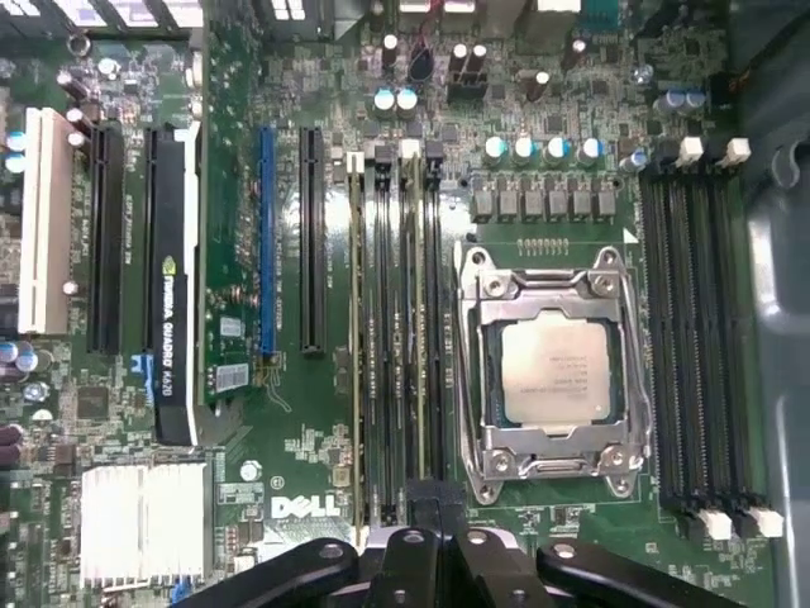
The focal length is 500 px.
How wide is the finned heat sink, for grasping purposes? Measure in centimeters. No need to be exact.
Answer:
4
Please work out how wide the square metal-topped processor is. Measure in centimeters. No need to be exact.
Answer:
4
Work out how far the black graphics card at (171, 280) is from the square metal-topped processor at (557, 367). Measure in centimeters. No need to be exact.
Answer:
14
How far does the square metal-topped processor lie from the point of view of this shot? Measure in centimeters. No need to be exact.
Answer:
20
